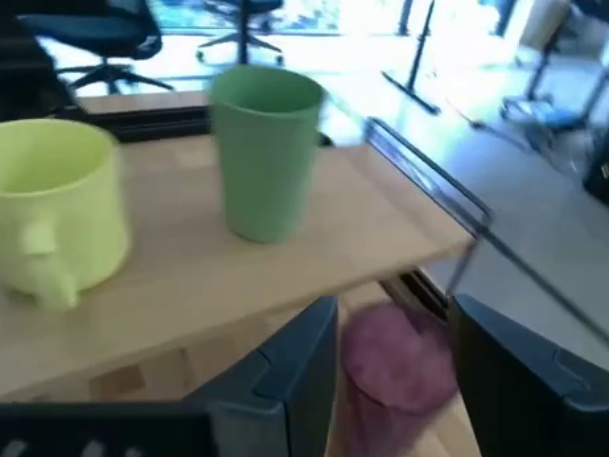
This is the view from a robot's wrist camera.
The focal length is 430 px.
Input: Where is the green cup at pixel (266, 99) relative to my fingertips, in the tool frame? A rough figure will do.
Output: left 85 mm, then up 41 mm, then forward 258 mm
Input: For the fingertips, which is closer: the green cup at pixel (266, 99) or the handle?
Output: the handle
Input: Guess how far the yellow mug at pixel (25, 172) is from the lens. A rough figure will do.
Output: 280 mm
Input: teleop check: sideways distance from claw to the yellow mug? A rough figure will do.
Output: left 232 mm
